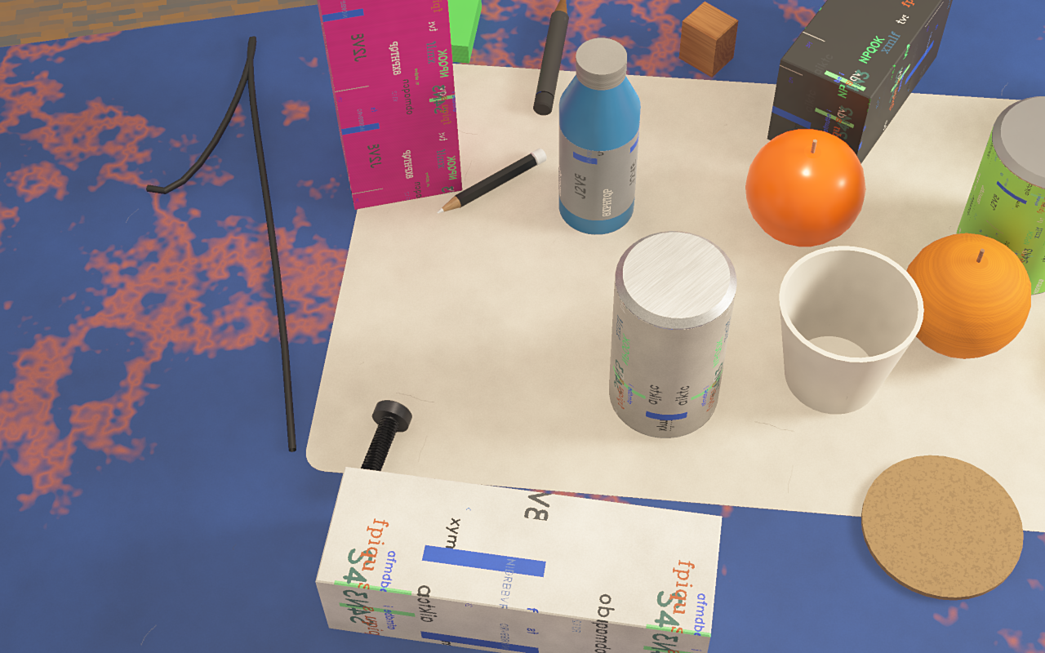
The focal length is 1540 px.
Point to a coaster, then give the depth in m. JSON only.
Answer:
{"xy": [942, 527], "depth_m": 0.872}

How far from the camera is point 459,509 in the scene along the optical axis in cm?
82.1

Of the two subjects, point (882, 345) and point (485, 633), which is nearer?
point (485, 633)

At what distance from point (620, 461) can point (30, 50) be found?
0.537 meters

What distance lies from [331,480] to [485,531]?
0.129 m

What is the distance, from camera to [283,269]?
990 millimetres

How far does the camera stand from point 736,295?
3.188ft

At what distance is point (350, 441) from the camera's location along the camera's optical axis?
91.6 centimetres

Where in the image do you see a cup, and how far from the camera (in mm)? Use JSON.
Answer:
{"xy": [845, 322], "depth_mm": 938}

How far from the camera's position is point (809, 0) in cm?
112.2

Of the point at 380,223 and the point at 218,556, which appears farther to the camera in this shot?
the point at 380,223

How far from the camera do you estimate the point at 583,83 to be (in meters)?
0.906

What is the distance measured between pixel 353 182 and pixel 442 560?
0.295 m

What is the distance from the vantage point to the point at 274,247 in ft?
3.263

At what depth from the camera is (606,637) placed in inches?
31.44

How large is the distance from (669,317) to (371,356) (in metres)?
0.220

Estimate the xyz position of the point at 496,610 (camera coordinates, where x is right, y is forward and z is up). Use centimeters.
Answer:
(-1.3, 79.2, -14.6)

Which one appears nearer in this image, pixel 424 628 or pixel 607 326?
pixel 424 628

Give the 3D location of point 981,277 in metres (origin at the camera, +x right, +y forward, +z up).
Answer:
(0.266, 0.892, 0.029)
